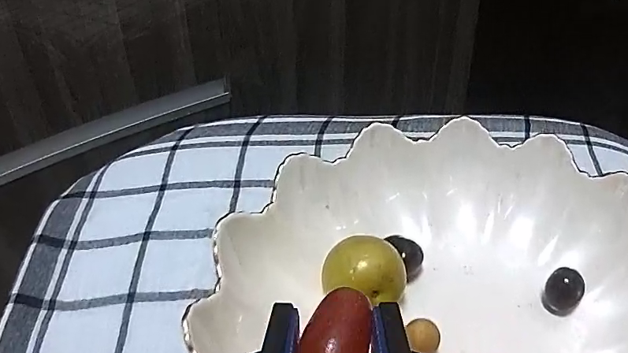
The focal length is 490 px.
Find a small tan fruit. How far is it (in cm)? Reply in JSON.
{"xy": [422, 334], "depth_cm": 25.0}
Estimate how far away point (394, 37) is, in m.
0.714
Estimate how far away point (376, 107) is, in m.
0.785
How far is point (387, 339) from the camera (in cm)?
10.1
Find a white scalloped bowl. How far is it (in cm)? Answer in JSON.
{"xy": [614, 210], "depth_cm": 28.0}
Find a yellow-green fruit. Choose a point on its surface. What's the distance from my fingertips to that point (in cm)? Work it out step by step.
Where the fingertips would meet: pixel (333, 321), depth ≈ 13.1 cm
Yellow-green fruit: pixel (362, 268), depth ≈ 25.7 cm
Ahead = object depth - fingertip depth = 25.7 - 13.1 = 12.6 cm
Right of the fingertips ≈ 1.6 cm
Down from the fingertips ≈ 0.4 cm
Straight-line distance = sqrt(ahead^2 + right^2 + down^2) = sqrt(12.6^2 + 1.6^2 + 0.4^2) = 12.7 cm
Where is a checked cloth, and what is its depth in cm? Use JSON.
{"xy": [120, 257], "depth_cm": 31.9}
